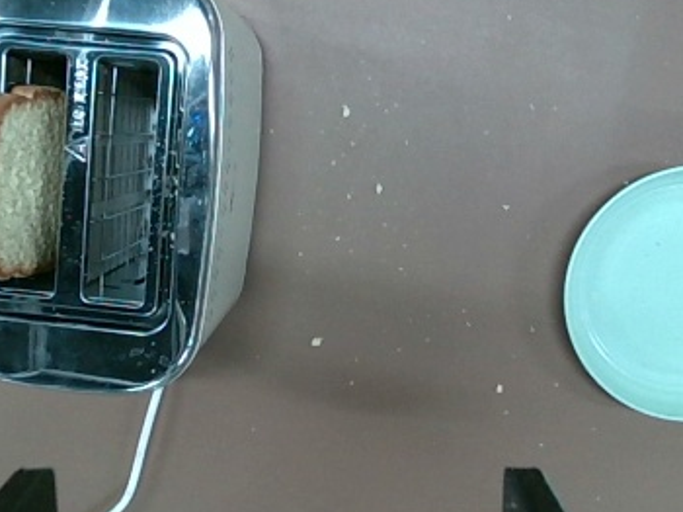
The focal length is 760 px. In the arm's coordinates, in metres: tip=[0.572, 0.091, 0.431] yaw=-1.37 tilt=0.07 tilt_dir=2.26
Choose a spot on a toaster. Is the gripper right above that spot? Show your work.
Toaster: pixel (88, 169)
Where the gripper would land: (351, 209)
Gap right in the image ≈ -0.139 m
Gap up in the image ≈ 0.050 m
Image right, in the arm's axes = (cos(yaw), sin(yaw)) = (cos(-1.37), sin(-1.37)) = (0.199, -0.980)
Image up, in the arm's axes = (-sin(yaw), cos(yaw)) = (0.980, 0.199)
Move = gap right × image right + gap up × image up = -0.139 × (0.199, -0.980) + 0.050 × (0.980, 0.199) = (0.021, 0.146) m
Goal = tip + move = (0.572, 0.091) + (0.021, 0.146) = (0.593, 0.237) m
Distance to move = √(0.021² + 0.146²) = 0.148 m
Lined up (within 0.02 m)? 0.148 ≥ 0.02, so no
